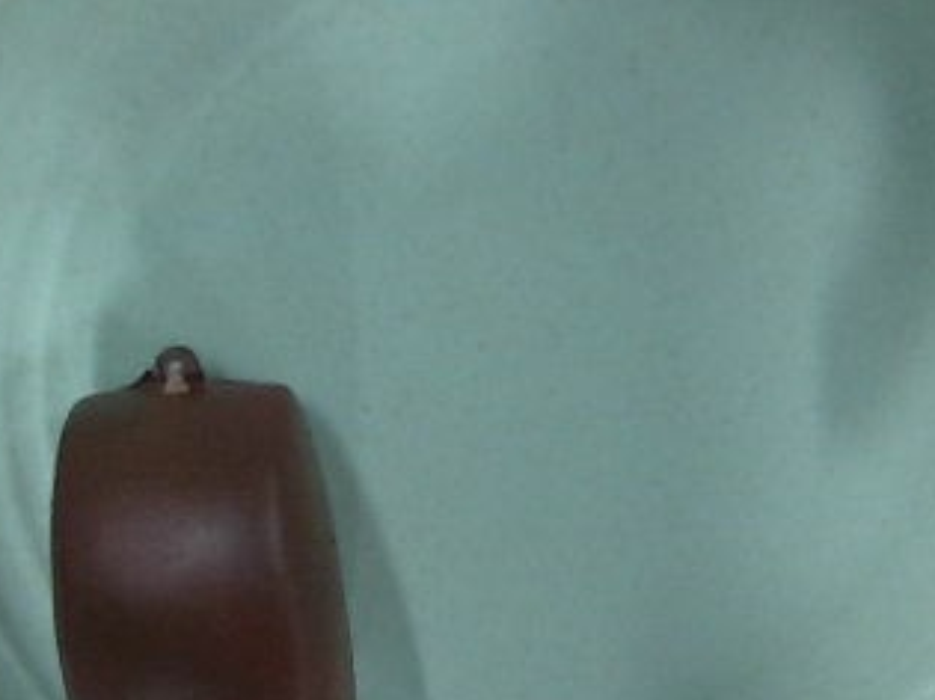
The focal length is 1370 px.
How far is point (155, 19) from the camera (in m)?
0.173
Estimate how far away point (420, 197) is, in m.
0.187
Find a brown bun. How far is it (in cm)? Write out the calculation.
Pixel: (206, 600)
Edges: (54, 600), (341, 568)
Size in pixels = √((341 − 54)² + (600 − 568)²) = 289 px
Real size ≈ 3.7 cm
Depth = focal length × real size / size in pixels = 1370 × 3.7 / 289 = 17.5 cm
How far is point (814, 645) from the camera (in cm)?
21.0
